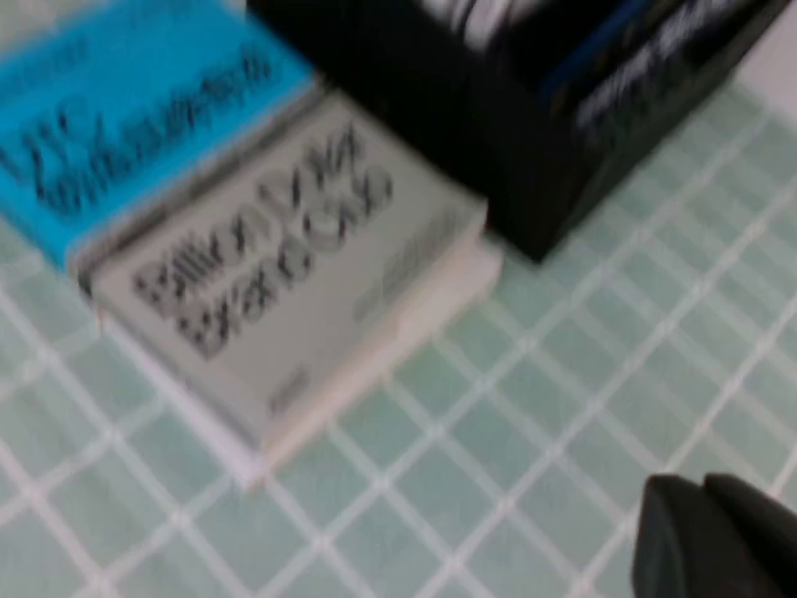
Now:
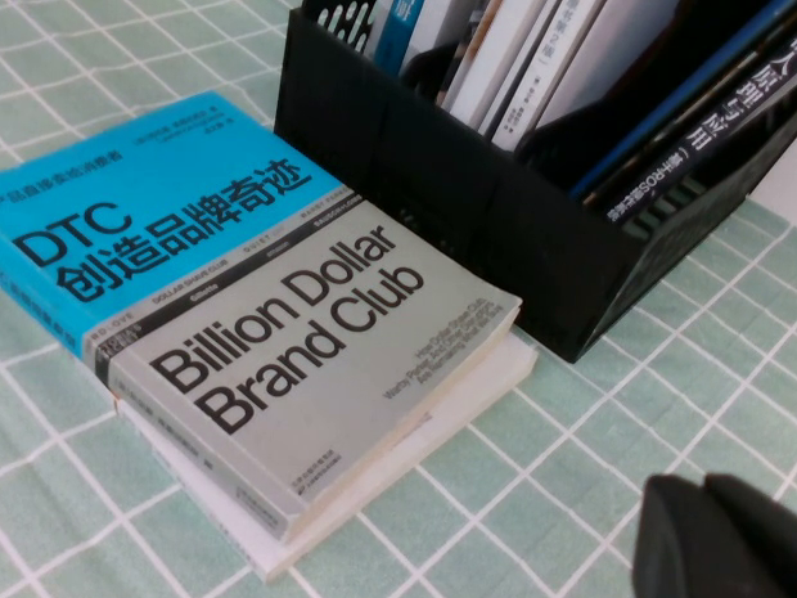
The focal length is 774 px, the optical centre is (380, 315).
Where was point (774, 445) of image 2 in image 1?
[722, 344]
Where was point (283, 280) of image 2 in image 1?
[255, 188]
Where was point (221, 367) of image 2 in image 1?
[200, 281]
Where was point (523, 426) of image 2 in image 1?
[486, 329]
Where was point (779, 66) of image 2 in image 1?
out of view
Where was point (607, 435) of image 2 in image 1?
[564, 337]
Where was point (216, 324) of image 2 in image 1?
[194, 239]
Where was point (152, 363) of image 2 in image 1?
[134, 278]
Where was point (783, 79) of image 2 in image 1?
out of view
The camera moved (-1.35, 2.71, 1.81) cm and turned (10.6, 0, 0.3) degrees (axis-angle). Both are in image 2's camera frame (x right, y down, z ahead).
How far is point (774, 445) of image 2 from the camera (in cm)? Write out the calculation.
Same point in image 1: (722, 344)
Lens distortion: small
With the camera's turn undone = (722, 344) rotated by (-10.6, 0, -0.3) degrees = (731, 488)
Disparity in x = 731 − 774 = -43 px
Pixels from centre = 731 − 380 = 351 px
Depth = (focal length × move right − pixels from centre × move ahead) ÷ disparity = (774 × (-1.35) − 351 × 1.81) ÷ (-43) = (-1044.9 − 635.31) ÷ (-43) = -1680.21 ÷ (-43) = 39.1 cm
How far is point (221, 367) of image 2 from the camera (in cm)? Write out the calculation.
Same point in image 1: (200, 281)
Lens distortion: small
With the camera's turn undone = (200, 281) rotated by (-10.6, 0, -0.3) degrees = (199, 426)
Disparity in y = 426 − 367 = 59 px
Pixels from centre = 426 − 315 = 111 px
Depth = (focal length × move down − pixels from centre × move ahead) ÷ disparity = (774 × 2.71 − 111 × 1.81) ÷ 59 = (2097.54 − 200.91) ÷ 59 = 1896.63 ÷ 59 = 32.1 cm
